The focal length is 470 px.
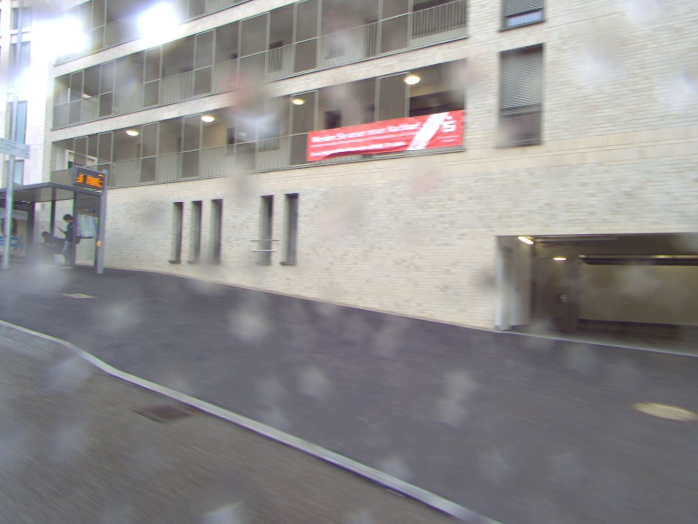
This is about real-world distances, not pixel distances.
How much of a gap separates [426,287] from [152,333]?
23.3ft

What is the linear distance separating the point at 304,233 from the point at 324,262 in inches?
46.5

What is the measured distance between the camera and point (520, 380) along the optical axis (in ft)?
22.5

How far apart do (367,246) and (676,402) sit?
8.75m

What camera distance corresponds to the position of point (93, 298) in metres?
11.2

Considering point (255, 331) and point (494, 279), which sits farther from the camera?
point (494, 279)

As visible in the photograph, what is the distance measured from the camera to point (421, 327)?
1111 cm

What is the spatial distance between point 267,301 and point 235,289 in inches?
120

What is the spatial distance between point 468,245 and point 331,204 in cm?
444

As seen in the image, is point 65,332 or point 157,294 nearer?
point 65,332

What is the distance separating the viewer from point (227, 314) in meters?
10.6

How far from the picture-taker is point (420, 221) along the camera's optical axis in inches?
505

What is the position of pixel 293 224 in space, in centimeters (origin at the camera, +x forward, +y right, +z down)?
(1576, -181, -118)

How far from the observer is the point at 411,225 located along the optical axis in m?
13.0

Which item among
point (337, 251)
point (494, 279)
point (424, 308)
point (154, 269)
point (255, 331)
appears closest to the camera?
point (255, 331)

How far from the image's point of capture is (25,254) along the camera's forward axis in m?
19.3

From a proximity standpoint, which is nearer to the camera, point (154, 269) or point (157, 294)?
point (157, 294)

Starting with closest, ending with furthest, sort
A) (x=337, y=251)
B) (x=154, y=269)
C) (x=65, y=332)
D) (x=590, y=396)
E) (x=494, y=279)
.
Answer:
1. (x=590, y=396)
2. (x=65, y=332)
3. (x=494, y=279)
4. (x=337, y=251)
5. (x=154, y=269)

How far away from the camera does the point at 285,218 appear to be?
50.5 ft

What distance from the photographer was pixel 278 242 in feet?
50.4

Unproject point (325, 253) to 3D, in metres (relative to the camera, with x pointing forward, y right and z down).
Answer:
(14.42, -0.70, -0.24)

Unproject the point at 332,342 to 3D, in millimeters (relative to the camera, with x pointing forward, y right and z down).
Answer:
(8767, -300, 1436)

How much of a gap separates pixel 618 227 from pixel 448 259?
13.2 feet
